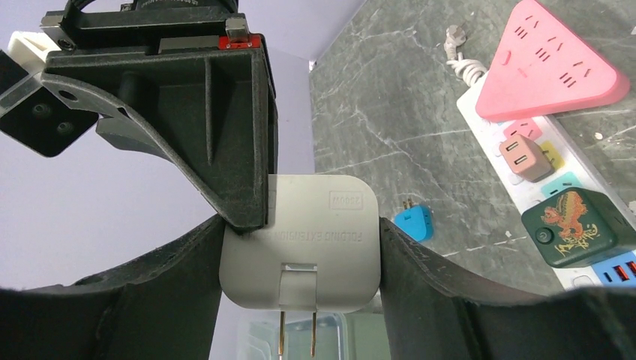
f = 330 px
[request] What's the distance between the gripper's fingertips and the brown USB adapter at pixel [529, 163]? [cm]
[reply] 27.7 centimeters
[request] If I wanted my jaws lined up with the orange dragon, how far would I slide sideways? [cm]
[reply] 21.7 centimeters right
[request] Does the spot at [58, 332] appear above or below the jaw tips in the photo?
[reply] below
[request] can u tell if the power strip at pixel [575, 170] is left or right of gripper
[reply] right
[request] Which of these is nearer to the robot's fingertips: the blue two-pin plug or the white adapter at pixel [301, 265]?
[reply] the white adapter
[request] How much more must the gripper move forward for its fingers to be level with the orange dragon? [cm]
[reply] 7.3 centimeters
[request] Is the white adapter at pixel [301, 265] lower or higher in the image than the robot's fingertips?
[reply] lower
